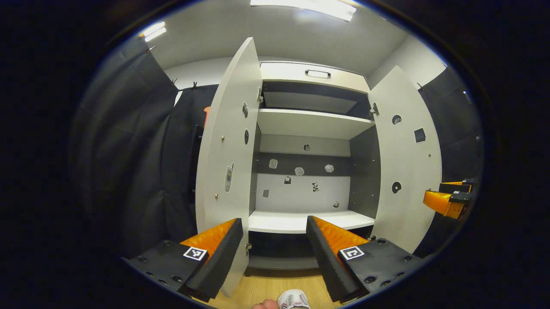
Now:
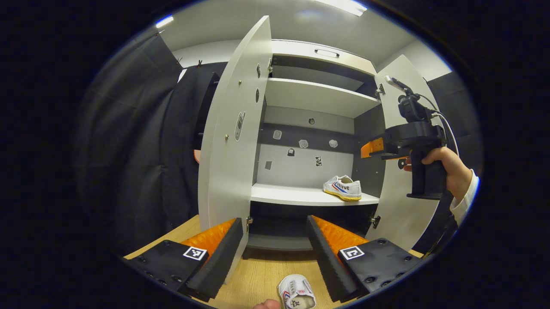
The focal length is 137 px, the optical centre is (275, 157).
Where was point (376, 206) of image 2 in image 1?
[372, 227]
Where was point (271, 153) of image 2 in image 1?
[268, 182]
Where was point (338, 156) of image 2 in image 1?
[334, 180]
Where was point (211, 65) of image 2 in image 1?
[206, 87]
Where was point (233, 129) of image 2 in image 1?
[223, 183]
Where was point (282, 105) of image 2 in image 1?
[276, 133]
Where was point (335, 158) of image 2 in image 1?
[332, 182]
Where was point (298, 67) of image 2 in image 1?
[290, 92]
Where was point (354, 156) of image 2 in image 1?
[351, 178]
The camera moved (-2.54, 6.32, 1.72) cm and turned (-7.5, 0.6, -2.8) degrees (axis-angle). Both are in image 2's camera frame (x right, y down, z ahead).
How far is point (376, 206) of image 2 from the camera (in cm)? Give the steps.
Match in image 1: (372, 227)
Lens distortion: too large to triangulate
Depth ≈ 36.9 cm
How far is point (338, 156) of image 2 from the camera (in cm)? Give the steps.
Match in image 1: (334, 180)
Lens distortion: too large to triangulate
Depth ≈ 62.0 cm
